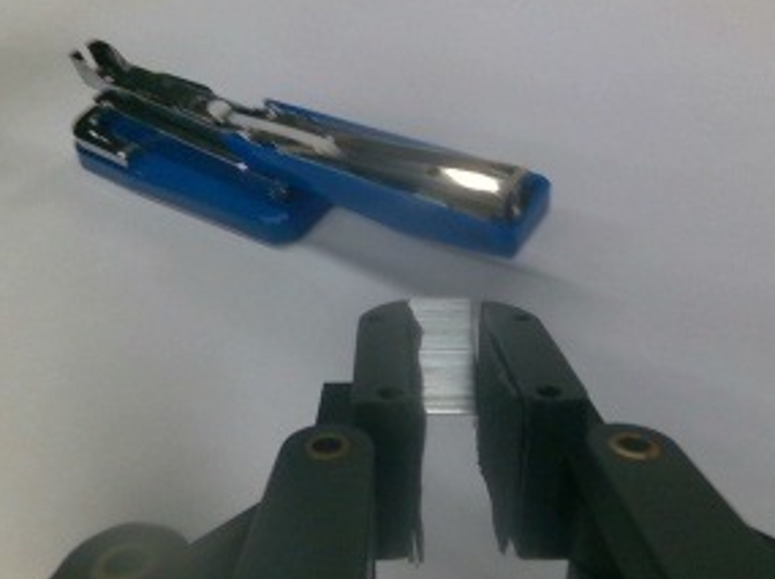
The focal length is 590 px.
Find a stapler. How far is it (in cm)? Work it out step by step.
Location: (254, 167)
Edges: (276, 242), (315, 112)
Size in pixels = √((315 − 276)² + (242 − 112)²) = 136 px
Actual size ≈ 4.7 cm
Depth = focal length × actual size / size in pixels = 590 × 4.7 / 136 = 20.4 cm
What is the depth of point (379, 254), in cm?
20.4
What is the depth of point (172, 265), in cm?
21.6
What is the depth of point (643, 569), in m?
0.05
